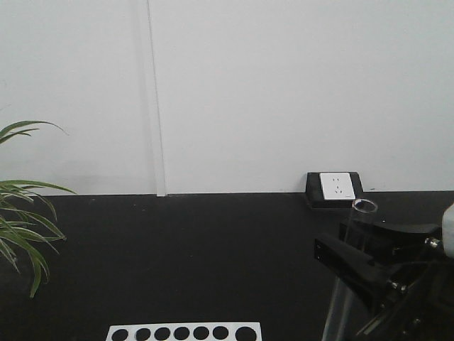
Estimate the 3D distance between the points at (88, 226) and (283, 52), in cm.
68.0
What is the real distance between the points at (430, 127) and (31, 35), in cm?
108.0
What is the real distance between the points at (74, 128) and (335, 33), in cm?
74.0
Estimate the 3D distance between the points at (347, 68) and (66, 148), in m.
0.80
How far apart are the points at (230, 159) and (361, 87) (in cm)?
40.5
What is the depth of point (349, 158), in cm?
102.0
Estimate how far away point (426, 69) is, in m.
0.91
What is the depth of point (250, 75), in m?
0.91
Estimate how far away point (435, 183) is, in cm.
105.0
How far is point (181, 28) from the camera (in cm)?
86.1
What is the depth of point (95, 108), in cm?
95.0
